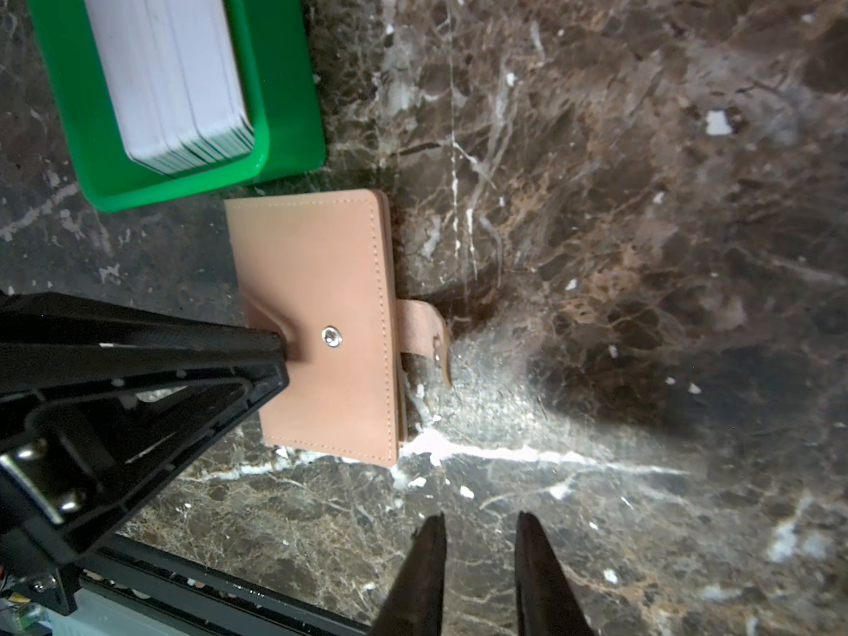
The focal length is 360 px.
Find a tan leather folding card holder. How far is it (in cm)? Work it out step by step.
Position in the image: (313, 244)
Edges: (324, 192), (369, 462)
Size in the image = √((369 - 324)² + (462 - 192)²) = 274 px
Actual size ≈ 10.8 cm
Depth = focal length · actual size / size in the image = 360 · 10.8 / 274 = 14.2 cm
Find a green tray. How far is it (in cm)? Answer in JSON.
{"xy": [118, 184], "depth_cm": 13.9}
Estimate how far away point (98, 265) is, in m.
0.206
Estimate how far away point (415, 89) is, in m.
0.133
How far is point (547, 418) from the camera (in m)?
0.143
